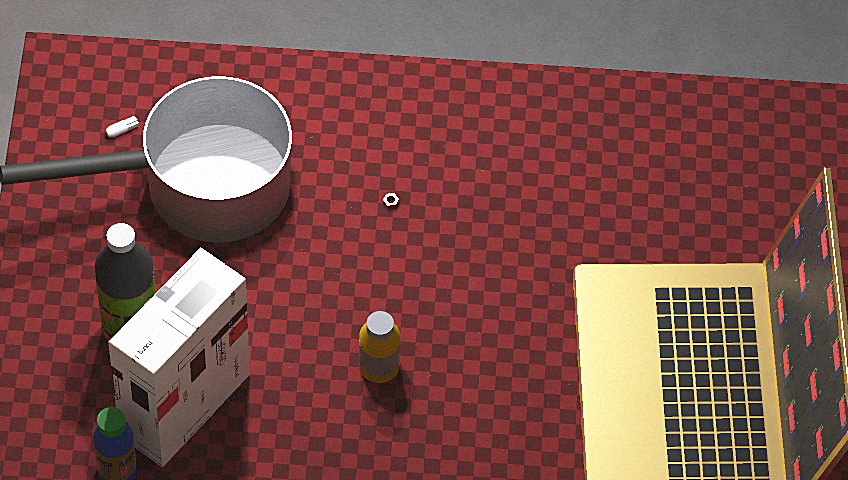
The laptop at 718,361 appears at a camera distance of 354 centimeters.
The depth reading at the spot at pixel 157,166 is 367 centimeters.
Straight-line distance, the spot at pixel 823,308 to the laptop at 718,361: 18 centimeters.
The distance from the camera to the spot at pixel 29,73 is 375 centimeters.
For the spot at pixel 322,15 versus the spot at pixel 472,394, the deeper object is the spot at pixel 322,15.
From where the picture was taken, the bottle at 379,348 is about 347 centimeters away.
